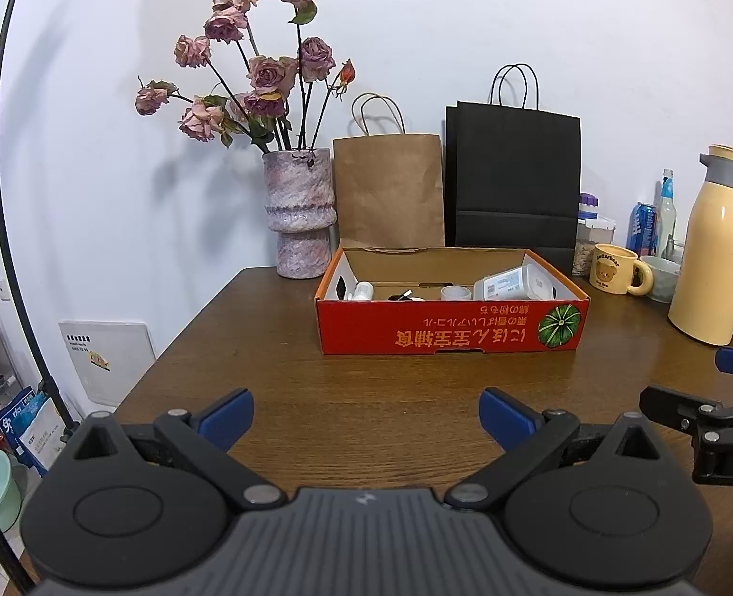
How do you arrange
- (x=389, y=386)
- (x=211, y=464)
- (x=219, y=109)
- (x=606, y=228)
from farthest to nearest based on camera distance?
1. (x=606, y=228)
2. (x=219, y=109)
3. (x=389, y=386)
4. (x=211, y=464)

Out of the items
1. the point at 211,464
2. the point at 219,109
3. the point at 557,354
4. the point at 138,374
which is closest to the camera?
the point at 211,464

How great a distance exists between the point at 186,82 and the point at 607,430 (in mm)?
881

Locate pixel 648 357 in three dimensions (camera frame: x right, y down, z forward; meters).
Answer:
(0.381, 0.078, 0.361)

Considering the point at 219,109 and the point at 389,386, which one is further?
the point at 219,109

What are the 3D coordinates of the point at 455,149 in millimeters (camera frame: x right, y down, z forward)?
(158, -265, 582)

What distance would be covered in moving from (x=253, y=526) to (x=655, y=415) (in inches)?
7.66

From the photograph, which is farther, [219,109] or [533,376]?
[219,109]

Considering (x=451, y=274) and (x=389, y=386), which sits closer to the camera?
(x=389, y=386)

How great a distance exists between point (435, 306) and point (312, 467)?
209mm

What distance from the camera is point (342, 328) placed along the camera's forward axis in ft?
1.295

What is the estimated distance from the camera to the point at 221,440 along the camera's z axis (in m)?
0.107

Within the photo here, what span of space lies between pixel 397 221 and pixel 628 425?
1.984ft

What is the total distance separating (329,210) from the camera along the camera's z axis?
64.0cm

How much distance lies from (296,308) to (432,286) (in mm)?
235

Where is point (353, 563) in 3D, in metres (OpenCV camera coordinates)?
(-0.002, 0.039, 0.042)

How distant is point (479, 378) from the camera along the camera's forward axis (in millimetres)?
359

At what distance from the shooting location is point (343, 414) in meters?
0.317

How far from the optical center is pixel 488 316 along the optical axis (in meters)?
0.380

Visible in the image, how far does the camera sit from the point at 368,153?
63.1 cm

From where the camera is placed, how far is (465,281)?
60.3 centimetres

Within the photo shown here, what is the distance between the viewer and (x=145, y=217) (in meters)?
0.732

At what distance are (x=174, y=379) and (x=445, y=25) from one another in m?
0.785
